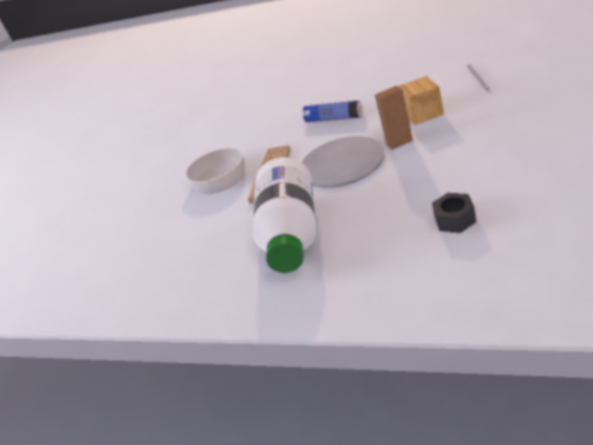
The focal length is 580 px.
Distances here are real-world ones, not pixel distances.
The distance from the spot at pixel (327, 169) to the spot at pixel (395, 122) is 85 millimetres.
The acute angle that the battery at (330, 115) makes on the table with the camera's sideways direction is 19 deg.
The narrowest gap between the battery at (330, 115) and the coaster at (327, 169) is 40 millimetres.
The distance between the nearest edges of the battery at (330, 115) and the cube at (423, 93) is 49 millimetres.
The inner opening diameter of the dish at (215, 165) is 63 millimetres.
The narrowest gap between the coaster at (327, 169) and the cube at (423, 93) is 48 millimetres.
